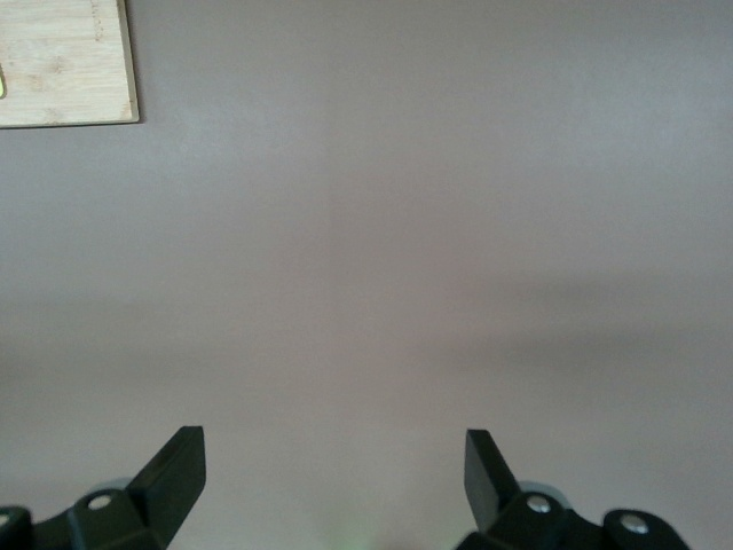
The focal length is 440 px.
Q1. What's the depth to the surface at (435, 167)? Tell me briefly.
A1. The camera sees the surface at (435, 167) at a depth of 53.9 cm.

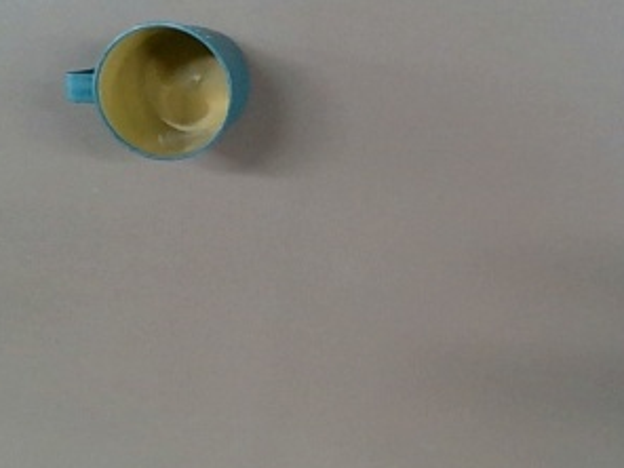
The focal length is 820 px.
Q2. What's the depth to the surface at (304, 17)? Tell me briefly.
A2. The camera sees the surface at (304, 17) at a depth of 55.7 cm.

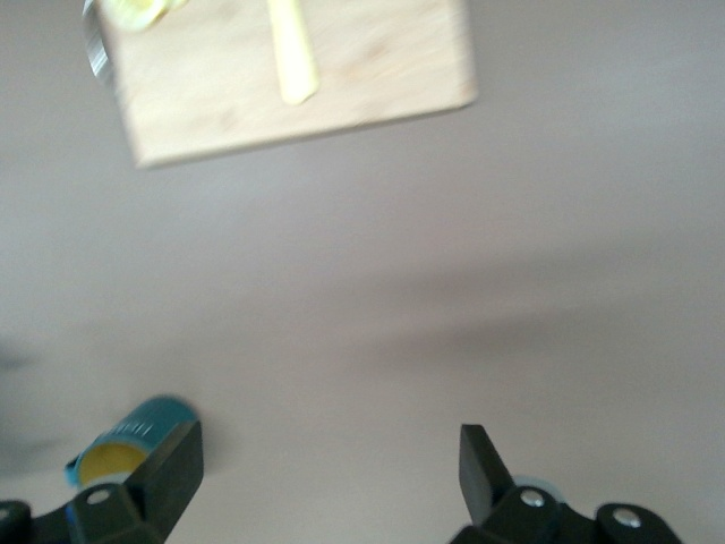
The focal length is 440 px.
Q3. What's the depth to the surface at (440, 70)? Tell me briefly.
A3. The camera sees the surface at (440, 70) at a depth of 42.0 cm.

